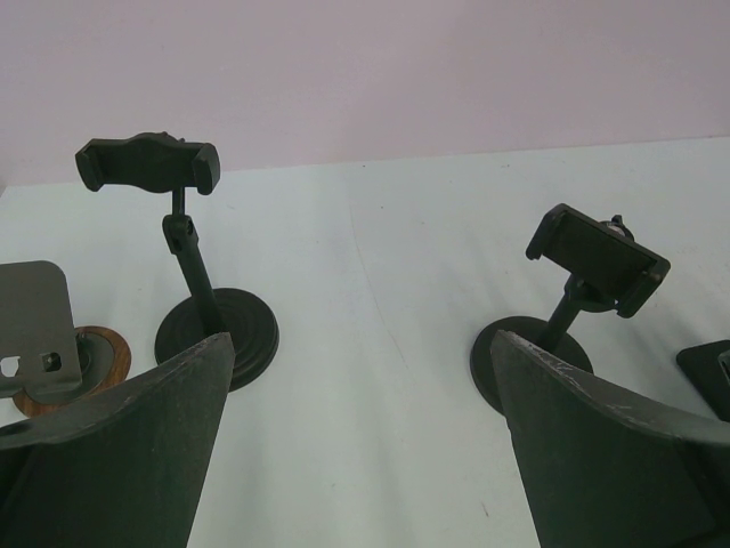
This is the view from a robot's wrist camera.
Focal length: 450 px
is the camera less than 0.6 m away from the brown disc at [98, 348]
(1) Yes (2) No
1
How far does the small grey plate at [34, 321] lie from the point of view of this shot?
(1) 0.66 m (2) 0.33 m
2
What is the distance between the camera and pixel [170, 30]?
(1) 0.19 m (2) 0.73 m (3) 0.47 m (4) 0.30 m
3
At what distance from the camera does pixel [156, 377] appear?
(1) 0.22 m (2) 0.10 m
2
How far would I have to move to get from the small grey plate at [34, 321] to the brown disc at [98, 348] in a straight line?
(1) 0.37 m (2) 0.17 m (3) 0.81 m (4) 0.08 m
4
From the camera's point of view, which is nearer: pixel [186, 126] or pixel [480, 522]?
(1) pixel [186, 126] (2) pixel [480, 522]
2
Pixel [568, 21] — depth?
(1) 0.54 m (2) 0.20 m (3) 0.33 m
1
